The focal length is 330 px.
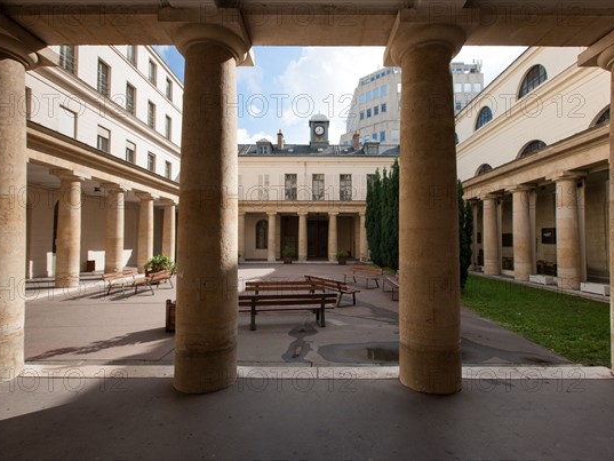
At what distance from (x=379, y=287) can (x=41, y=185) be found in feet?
62.6

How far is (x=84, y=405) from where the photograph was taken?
396 centimetres

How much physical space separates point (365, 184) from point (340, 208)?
15.0 ft

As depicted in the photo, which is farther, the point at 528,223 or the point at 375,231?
the point at 375,231

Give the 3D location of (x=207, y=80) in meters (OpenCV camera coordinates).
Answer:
(-1.31, -1.97, 4.33)

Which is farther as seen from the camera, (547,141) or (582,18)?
(547,141)

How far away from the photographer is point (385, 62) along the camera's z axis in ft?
17.3

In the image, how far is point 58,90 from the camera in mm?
14888

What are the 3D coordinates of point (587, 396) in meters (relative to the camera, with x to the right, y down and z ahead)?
(3.58, 2.12, 4.11)

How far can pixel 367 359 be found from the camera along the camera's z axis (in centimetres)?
590

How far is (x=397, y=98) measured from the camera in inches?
2680

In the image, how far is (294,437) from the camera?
331 centimetres

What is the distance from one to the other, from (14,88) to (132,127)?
17.7 metres

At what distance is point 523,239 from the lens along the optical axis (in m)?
18.3

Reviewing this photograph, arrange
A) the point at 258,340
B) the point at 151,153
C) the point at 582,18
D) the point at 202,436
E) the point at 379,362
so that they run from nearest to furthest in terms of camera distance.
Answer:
the point at 202,436, the point at 582,18, the point at 379,362, the point at 258,340, the point at 151,153

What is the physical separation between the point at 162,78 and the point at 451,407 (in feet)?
89.4

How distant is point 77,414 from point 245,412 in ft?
6.23

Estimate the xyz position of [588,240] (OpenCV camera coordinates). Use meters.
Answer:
(18.14, 0.67, 20.75)

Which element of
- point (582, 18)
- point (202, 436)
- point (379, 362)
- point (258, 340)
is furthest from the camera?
point (258, 340)

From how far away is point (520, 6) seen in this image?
4206mm

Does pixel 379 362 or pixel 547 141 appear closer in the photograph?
pixel 379 362

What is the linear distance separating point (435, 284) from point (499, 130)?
23558 mm

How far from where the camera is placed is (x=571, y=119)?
16.6 meters
